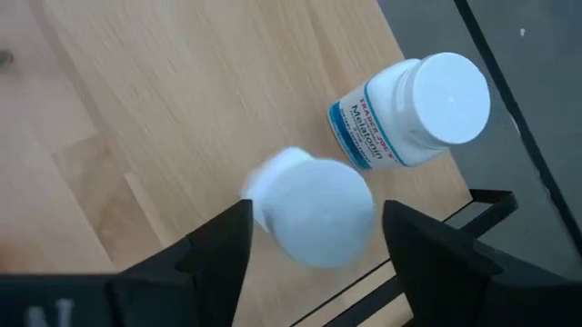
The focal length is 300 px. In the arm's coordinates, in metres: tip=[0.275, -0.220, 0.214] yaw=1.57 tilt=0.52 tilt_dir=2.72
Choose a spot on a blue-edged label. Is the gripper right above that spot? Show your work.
Blue-edged label: pixel (360, 134)
Where the gripper would land: (318, 215)
Offset right in the image ≈ 0.039 m
Offset up in the image ≈ 0.041 m
Image right, in the arm's axes = (cos(yaw), sin(yaw)) = (cos(1.57), sin(1.57)) = (0.001, 1.000)
Image up, in the arm's axes = (-sin(yaw), cos(yaw)) = (-1.000, 0.001)
Move = offset right × image right + offset up × image up = 0.039 × (0.001, 1.000) + 0.041 × (-1.000, 0.001) = (-0.041, 0.039) m
New position = tip + move = (0.275, -0.220) + (-0.041, 0.039) = (0.234, -0.181) m
Length of the move = √((-0.041)² + 0.039²) = 0.057 m
Lined up (within 0.02 m)? 0.057 ≥ 0.02, so no
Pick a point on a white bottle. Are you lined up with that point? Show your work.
White bottle: pixel (415, 112)
Where the gripper would land: (318, 215)
Offset right in the image ≈ 0.039 m
Offset up in the image ≈ 0.040 m
Image right, in the arm's axes = (cos(yaw), sin(yaw)) = (cos(1.57), sin(1.57)) = (0.001, 1.000)
Image up, in the arm's axes = (-sin(yaw), cos(yaw)) = (-1.000, 0.001)
Move = offset right × image right + offset up × image up = 0.039 × (0.001, 1.000) + 0.040 × (-1.000, 0.001) = (-0.040, 0.039) m
New position = tip + move = (0.275, -0.220) + (-0.040, 0.039) = (0.235, -0.181) m
Length of the move = √((-0.040)² + 0.039²) = 0.056 m
Lined up (within 0.02 m)? 0.056 ≥ 0.02, so no
